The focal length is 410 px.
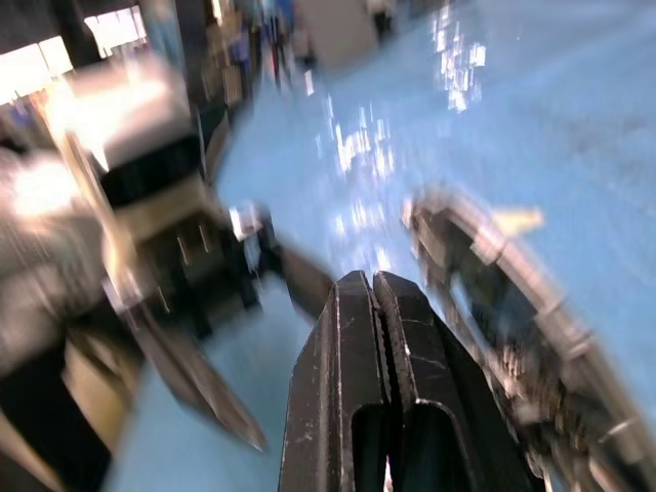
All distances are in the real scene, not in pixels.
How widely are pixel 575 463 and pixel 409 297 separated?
48 millimetres

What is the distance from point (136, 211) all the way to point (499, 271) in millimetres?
129

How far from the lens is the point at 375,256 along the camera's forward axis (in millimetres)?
256

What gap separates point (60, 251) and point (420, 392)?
237mm

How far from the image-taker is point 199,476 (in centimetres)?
18.4

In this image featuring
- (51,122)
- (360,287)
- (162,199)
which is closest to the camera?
(360,287)

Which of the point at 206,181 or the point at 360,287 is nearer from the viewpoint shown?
the point at 360,287

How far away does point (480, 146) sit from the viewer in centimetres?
30.9

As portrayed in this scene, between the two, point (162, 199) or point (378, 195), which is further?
point (378, 195)

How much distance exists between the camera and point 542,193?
0.24 m

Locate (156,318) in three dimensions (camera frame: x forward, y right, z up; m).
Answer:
(0.148, -0.062, -0.026)

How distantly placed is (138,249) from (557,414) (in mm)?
149

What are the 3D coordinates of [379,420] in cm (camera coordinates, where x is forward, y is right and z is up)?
(6.0, 0.8, -2.6)

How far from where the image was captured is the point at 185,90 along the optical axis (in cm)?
13.6

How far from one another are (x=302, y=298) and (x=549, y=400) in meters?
0.10

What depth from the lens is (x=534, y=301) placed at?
0.08m

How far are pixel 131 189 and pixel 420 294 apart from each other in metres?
0.11

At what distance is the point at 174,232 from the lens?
167 mm

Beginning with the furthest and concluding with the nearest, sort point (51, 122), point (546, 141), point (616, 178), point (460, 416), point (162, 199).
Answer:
1. point (546, 141)
2. point (616, 178)
3. point (162, 199)
4. point (51, 122)
5. point (460, 416)

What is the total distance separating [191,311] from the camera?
163 mm

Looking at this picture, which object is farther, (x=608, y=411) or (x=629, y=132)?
(x=629, y=132)

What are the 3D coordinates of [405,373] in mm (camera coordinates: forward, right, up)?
(64, 13, -20)

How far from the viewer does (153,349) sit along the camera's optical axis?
13.8 centimetres
